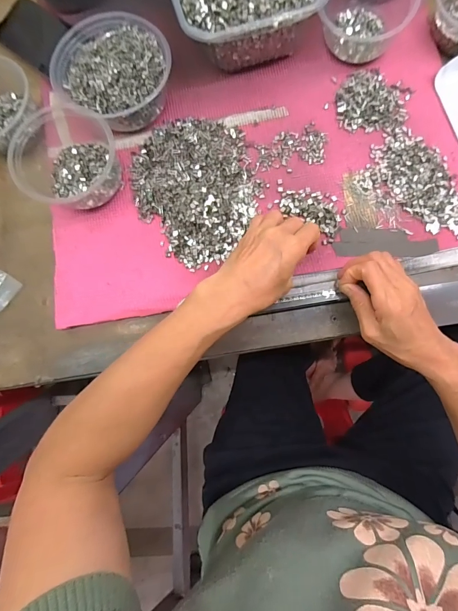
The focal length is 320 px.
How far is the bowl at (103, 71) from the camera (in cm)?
39.7
